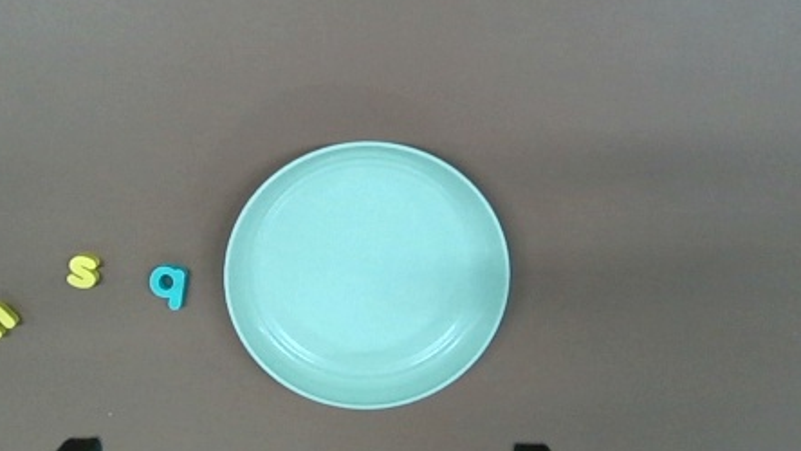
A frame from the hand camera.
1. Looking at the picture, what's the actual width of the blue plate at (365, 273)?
Somewhere near 19.9 centimetres.
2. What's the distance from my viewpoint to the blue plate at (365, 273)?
It's 50.7 centimetres away.
